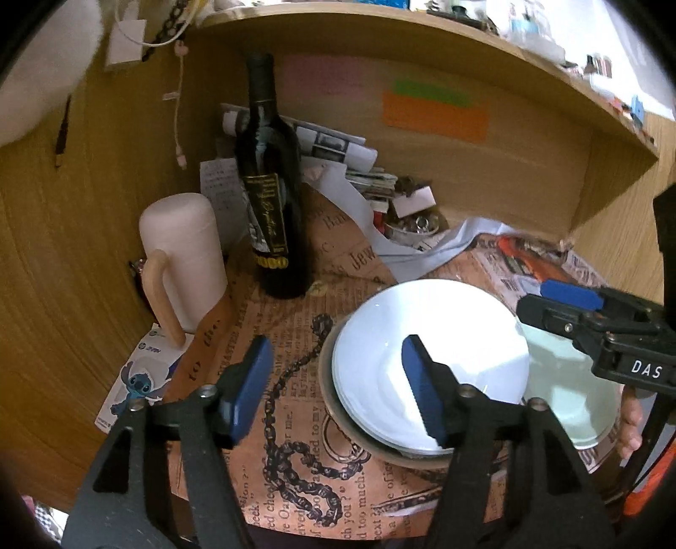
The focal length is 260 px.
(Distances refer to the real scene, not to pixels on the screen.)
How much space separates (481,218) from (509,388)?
449mm

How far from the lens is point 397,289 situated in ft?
0.724

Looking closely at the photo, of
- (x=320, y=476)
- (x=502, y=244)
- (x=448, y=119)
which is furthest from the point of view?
(x=502, y=244)

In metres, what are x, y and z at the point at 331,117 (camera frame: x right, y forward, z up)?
(-0.011, 0.408, 0.279)

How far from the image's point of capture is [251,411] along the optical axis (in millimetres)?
80

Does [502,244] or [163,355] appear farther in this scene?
[502,244]

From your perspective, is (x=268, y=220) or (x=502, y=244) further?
(x=502, y=244)

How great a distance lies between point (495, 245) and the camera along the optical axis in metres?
0.512

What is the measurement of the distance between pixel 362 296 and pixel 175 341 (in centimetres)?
23.0

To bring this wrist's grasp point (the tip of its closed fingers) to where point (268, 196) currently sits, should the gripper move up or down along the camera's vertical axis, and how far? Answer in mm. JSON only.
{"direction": "up", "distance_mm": 113}

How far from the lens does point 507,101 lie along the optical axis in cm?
34.2

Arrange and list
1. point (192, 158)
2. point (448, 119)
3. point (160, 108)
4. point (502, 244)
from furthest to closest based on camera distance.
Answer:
1. point (502, 244)
2. point (448, 119)
3. point (192, 158)
4. point (160, 108)

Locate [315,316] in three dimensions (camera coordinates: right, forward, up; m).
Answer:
(-0.026, 0.295, -0.051)

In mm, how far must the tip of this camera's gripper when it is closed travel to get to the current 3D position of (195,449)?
91

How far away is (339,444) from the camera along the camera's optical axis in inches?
6.84

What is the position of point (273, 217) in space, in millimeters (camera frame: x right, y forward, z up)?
(-69, 268, 58)

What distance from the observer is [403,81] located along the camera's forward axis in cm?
35.8

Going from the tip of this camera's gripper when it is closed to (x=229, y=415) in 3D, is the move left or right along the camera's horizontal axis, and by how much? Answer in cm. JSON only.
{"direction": "left", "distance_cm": 3.3}

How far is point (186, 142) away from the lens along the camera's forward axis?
0.247 meters

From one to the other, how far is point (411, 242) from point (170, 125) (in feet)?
1.296

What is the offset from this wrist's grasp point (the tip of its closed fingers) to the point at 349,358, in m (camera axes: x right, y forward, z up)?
(0.008, 0.052, -0.028)

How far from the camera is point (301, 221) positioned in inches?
11.71

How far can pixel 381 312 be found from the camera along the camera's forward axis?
0.699 feet

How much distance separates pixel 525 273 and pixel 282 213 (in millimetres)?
448

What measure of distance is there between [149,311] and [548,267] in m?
0.708

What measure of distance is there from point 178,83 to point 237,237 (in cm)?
23.1

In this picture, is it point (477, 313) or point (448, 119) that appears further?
point (448, 119)
